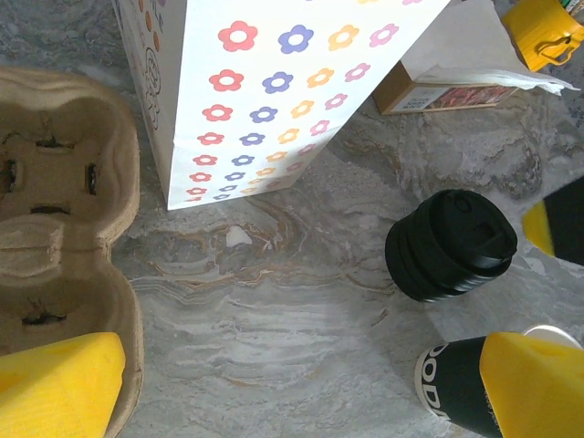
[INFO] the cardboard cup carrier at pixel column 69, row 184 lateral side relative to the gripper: left
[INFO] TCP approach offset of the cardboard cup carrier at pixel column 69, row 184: 15.3 centimetres
